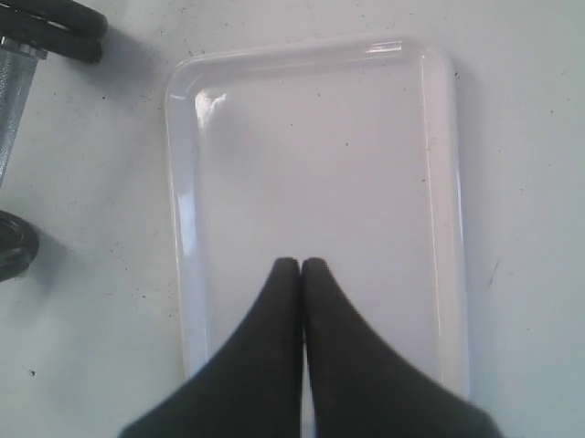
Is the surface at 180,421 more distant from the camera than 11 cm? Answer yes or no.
no
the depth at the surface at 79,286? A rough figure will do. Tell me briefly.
34 cm, roughly.
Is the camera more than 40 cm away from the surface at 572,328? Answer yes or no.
no
